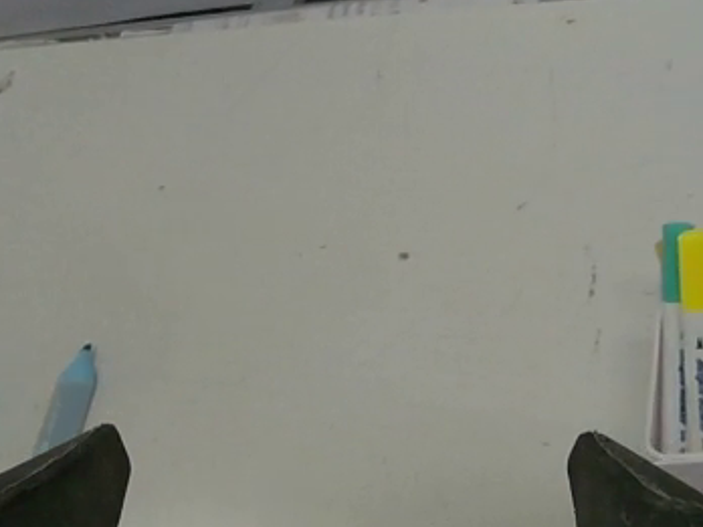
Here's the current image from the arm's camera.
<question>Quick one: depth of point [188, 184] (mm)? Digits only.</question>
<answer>578</answer>
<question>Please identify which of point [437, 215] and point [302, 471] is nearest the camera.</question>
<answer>point [302, 471]</answer>
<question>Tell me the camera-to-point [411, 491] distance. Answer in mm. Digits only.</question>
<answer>383</answer>
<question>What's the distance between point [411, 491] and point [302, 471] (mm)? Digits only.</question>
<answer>62</answer>
